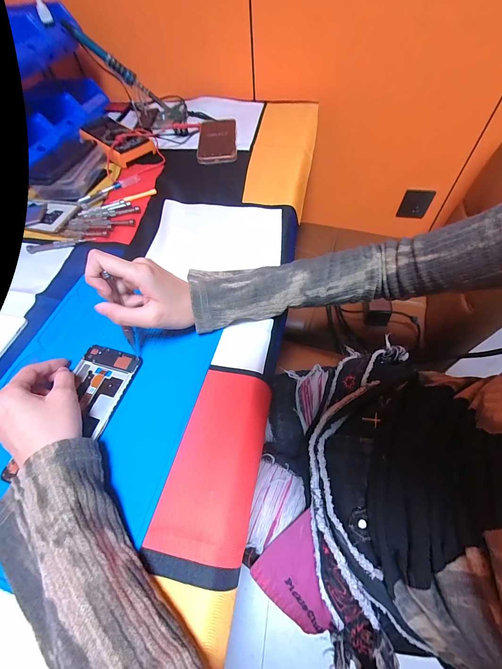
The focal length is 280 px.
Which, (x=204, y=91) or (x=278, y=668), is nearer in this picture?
(x=278, y=668)

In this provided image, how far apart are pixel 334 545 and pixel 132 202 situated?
58.5cm

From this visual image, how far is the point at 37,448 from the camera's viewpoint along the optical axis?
0.226 m

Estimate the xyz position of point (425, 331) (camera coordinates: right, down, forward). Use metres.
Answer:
(0.373, -0.006, 0.604)

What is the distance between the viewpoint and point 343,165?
92.0cm

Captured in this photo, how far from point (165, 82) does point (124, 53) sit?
170 millimetres

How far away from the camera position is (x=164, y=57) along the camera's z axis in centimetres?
103.3

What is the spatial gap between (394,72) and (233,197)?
1.375 feet

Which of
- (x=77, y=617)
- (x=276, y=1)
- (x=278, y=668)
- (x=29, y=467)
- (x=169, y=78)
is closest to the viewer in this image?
(x=77, y=617)

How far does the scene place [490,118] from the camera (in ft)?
2.317

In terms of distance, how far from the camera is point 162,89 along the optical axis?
1.163m

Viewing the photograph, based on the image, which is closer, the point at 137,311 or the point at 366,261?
the point at 137,311

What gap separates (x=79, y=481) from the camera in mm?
220

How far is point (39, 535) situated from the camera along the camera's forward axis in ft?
0.629

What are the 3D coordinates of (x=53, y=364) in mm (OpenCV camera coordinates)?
(-216, 33, 309)

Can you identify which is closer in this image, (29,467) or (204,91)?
(29,467)

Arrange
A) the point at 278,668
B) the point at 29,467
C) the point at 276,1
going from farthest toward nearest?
1. the point at 278,668
2. the point at 276,1
3. the point at 29,467

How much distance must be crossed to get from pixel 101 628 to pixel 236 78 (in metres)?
1.375

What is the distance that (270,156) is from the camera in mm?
611

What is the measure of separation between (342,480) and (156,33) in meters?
1.422

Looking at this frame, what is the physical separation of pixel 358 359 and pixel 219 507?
323mm

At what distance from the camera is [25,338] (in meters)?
0.355

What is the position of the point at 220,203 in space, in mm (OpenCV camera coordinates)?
(-53, -224, 483)
